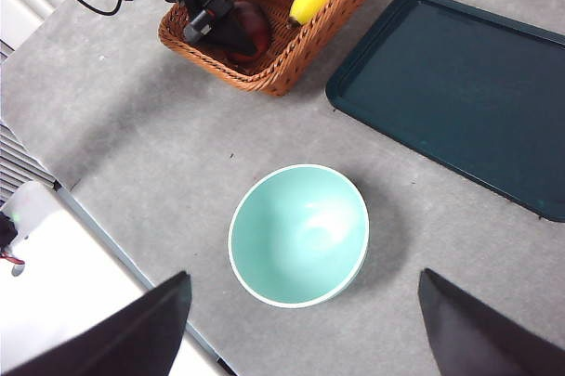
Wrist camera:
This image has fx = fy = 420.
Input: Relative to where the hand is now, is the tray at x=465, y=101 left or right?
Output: right
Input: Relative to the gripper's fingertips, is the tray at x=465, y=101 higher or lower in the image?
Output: higher
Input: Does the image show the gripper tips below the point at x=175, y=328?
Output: no
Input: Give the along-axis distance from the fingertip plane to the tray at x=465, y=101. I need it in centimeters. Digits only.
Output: 29.1
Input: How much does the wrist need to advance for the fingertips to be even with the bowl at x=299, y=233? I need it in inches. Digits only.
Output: 9.4
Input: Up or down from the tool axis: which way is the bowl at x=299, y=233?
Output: down
